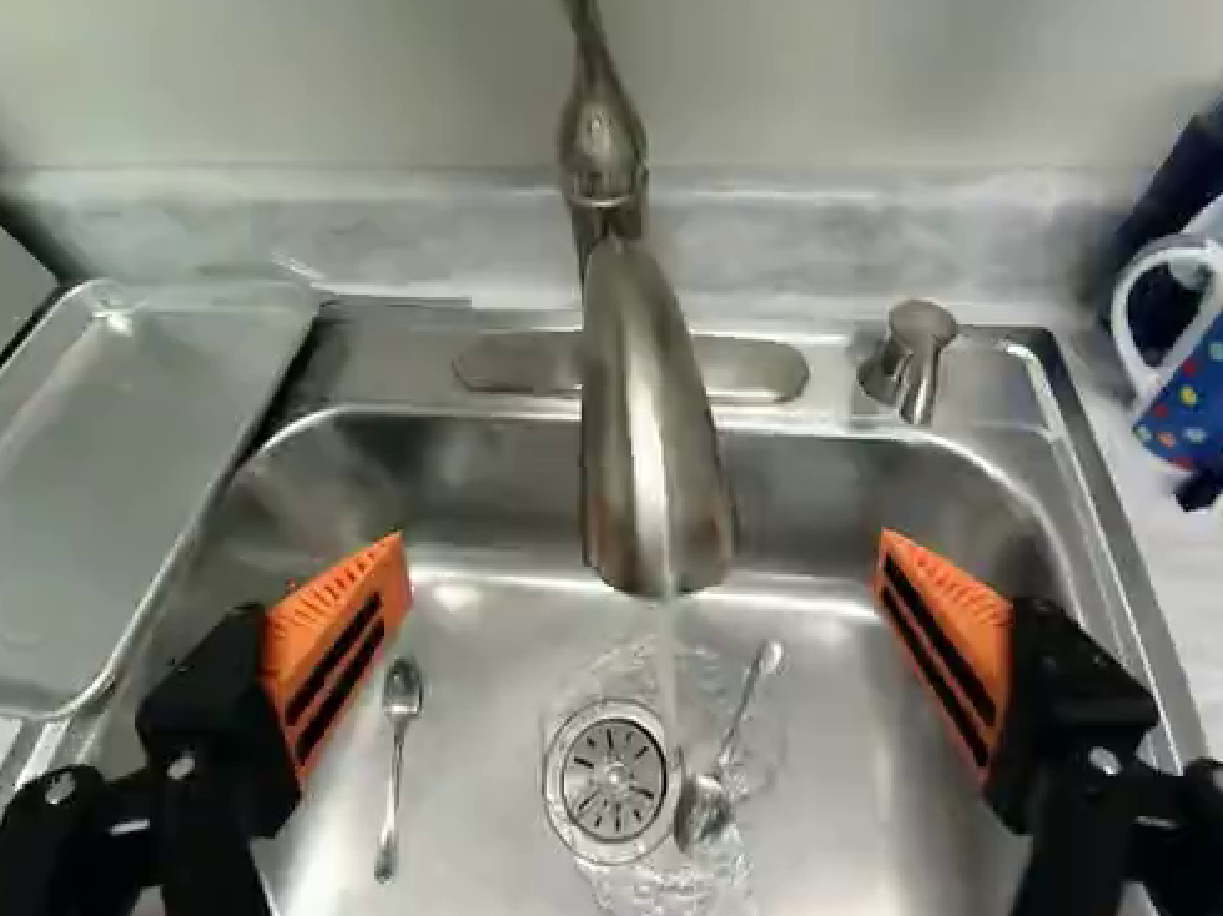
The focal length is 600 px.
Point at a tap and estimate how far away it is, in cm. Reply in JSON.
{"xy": [655, 497], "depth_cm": 17.7}
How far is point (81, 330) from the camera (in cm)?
49.9
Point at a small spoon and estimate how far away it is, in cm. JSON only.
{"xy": [705, 804], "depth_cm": 47.2}
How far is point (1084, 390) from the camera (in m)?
0.411
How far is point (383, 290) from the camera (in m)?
0.509
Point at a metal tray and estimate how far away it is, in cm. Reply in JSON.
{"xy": [1, 587], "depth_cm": 37.3}
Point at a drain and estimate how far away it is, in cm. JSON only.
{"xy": [610, 772], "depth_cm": 49.1}
